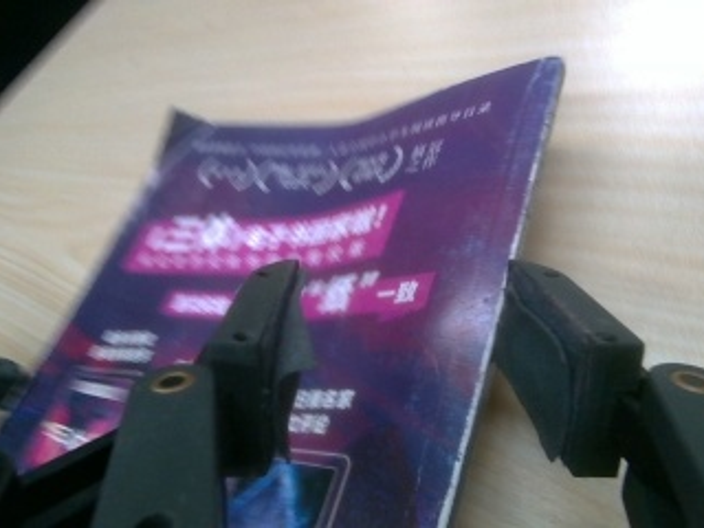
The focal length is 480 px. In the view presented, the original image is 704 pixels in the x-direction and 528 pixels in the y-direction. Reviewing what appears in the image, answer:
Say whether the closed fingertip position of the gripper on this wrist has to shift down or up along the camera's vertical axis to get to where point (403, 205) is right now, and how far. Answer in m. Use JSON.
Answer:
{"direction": "up", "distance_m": 0.027}

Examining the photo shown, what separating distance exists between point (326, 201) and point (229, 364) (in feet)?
0.38

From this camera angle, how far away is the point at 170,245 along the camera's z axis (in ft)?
0.68

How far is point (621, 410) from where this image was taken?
0.229 ft

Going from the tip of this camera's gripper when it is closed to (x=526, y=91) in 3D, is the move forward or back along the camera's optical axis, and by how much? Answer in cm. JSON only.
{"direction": "forward", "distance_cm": 1.9}

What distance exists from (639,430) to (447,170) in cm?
9.2

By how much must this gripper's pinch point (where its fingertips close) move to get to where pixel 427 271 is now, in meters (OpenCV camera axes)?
(0.009, -0.007, 0.010)

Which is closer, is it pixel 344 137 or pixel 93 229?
pixel 344 137

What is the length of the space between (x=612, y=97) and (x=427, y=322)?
0.11 metres

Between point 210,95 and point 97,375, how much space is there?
17.3cm

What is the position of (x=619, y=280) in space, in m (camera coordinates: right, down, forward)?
(0.072, 0.004, 0.127)

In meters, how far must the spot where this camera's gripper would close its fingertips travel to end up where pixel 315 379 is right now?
0.04

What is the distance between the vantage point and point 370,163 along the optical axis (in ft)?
0.58

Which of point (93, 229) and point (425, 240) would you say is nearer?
point (425, 240)

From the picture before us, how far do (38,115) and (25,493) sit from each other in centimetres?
41.7

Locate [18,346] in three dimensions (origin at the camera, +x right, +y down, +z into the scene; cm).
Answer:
(-16.1, 4.0, 23.1)

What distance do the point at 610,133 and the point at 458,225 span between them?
0.238 ft

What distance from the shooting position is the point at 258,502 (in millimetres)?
128

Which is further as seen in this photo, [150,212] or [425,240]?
[150,212]

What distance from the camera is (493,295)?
9.7cm

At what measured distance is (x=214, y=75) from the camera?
294mm

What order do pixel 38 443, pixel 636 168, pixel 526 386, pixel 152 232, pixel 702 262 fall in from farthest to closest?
pixel 152 232, pixel 38 443, pixel 636 168, pixel 702 262, pixel 526 386

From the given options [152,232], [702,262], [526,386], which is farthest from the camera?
[152,232]

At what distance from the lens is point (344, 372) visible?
0.14 meters

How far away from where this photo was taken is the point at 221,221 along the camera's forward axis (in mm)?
201

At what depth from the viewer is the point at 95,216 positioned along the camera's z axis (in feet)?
0.87

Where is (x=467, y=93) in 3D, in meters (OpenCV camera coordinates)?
(0.038, -0.056, 0.156)
